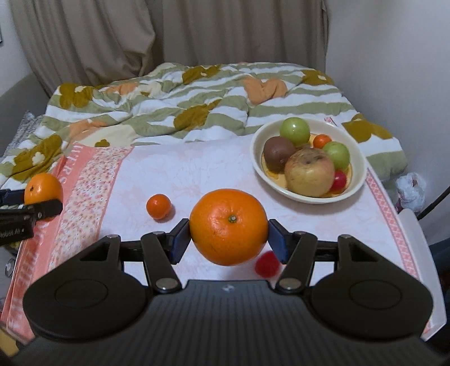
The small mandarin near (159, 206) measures 3.8 centimeters across.
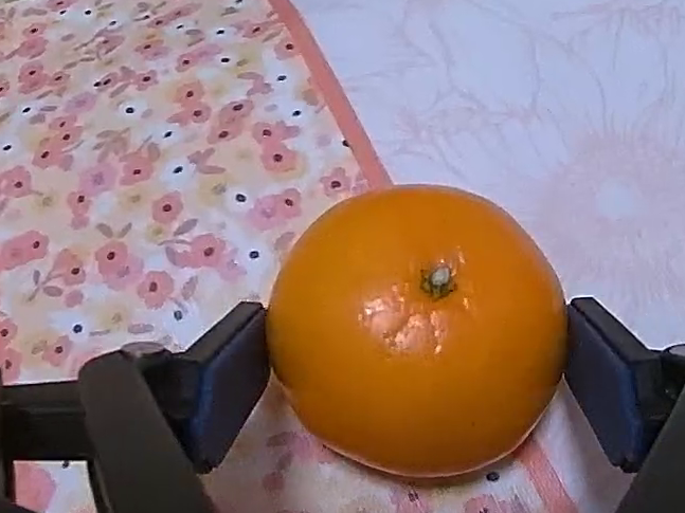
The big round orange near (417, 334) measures 5.5 centimeters across.
